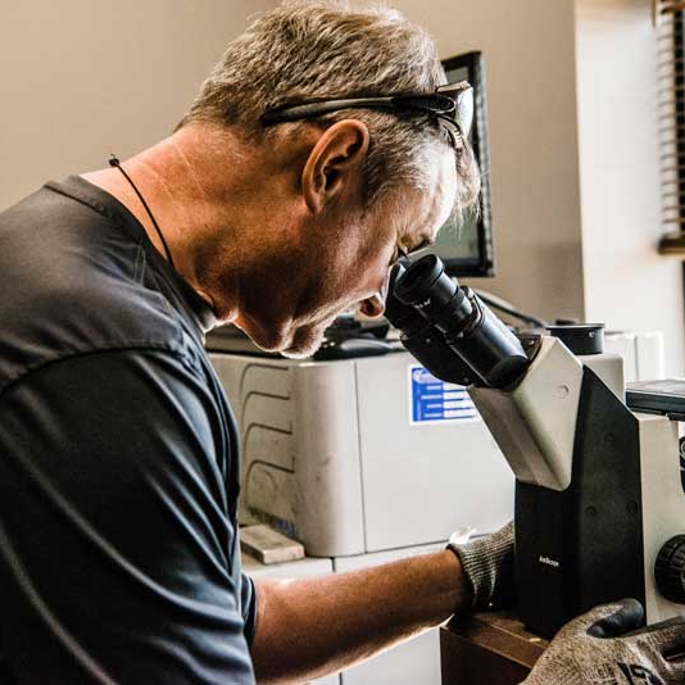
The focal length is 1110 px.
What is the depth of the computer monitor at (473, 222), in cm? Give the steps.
Edge pixels: (454, 55), (465, 278)
Actual size ≈ 39.3 cm
Size in pixels = √((465 − 454)² + (278 − 55)²) = 223 px
Depth = focal length × actual size / size in pixels = 1110 × 39.3 / 223 = 195.6 cm
